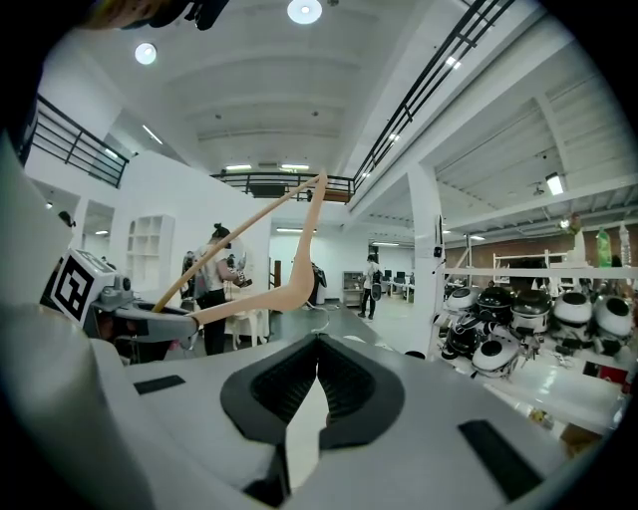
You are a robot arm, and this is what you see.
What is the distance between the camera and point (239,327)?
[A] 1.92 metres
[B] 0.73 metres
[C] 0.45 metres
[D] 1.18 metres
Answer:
A
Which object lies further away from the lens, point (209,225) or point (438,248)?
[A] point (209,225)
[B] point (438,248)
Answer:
A
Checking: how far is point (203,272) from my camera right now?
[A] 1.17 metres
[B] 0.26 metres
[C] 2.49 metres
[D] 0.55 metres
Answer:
A
